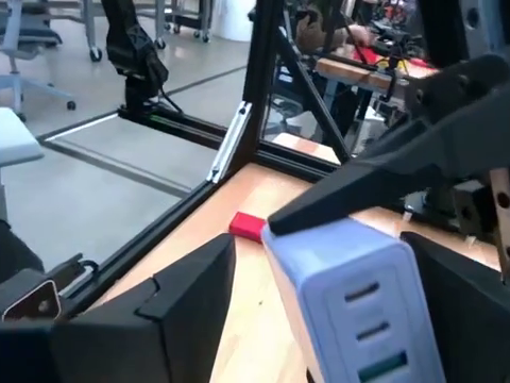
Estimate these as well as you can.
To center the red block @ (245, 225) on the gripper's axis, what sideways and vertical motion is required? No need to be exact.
3in to the left, 6in down
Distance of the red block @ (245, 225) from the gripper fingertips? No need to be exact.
14in
